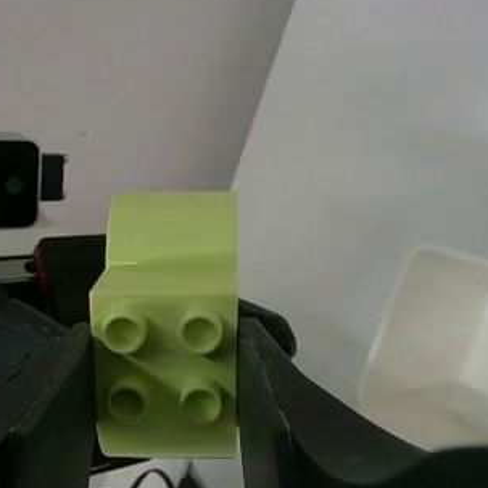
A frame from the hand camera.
The estimate for the length of the yellow-green lego is 63 mm.
The camera's distance to the yellow-green lego comes out to 133 mm.
The true width of the yellow-green lego is 30 mm.
